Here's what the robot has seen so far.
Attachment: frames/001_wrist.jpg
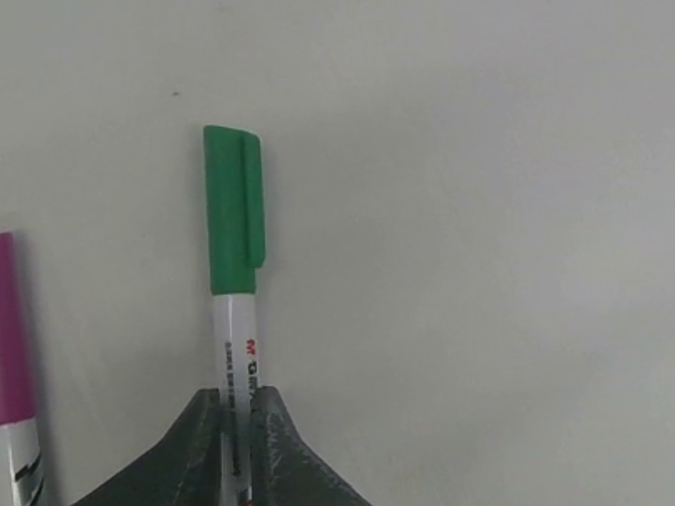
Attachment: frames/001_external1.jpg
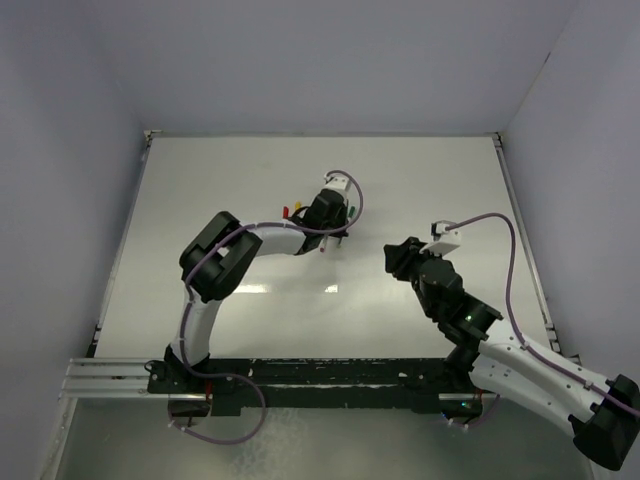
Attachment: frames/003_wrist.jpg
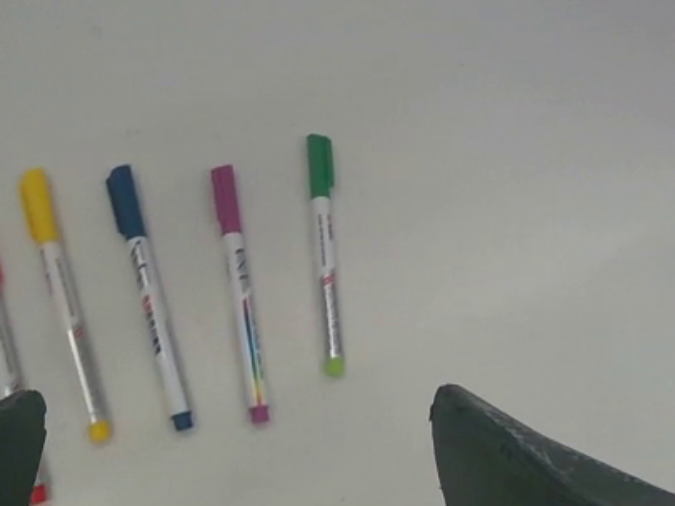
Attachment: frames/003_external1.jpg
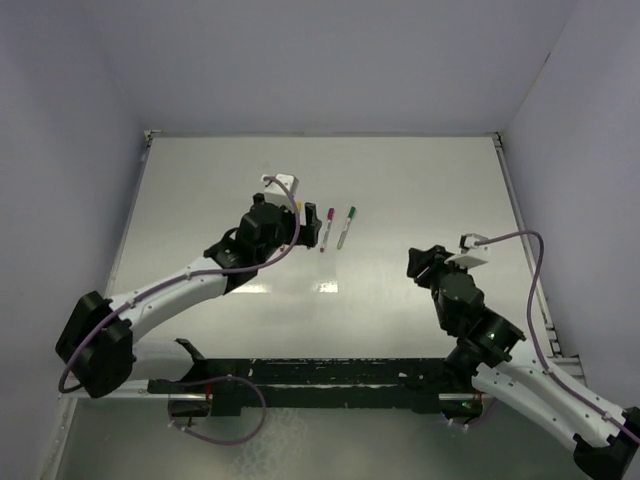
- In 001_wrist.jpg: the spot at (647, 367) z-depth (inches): 7.8
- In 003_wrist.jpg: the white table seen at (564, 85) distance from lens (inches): 18.6
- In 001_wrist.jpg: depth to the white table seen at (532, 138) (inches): 7.7
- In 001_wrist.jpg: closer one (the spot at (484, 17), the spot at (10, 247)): spot at (10, 247)
